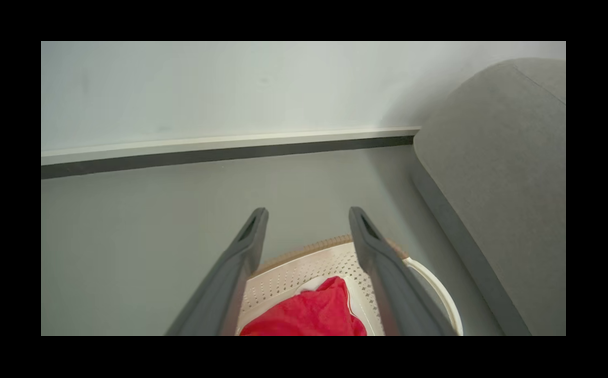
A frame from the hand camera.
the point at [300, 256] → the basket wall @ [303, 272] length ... 6.2 cm
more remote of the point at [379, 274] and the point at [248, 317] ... The point at [248, 317]
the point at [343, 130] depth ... 55.0 cm
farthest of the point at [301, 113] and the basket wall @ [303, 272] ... The point at [301, 113]
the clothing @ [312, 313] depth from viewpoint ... 30.4 cm
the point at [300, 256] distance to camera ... 28.1 cm
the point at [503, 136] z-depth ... 30.2 cm
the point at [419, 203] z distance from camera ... 54.6 cm
